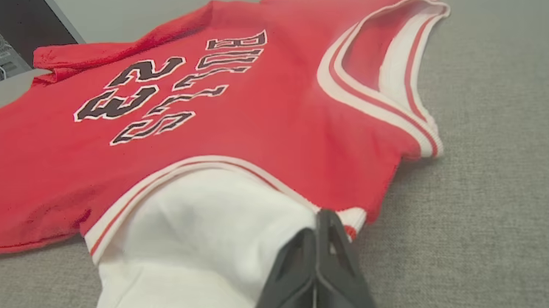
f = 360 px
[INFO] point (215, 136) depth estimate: 21.6cm
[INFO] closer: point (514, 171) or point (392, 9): point (514, 171)
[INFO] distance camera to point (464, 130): 17.3cm
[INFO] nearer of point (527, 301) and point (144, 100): point (527, 301)
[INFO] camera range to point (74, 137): 29.9cm
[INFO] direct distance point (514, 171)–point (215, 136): 15.4cm
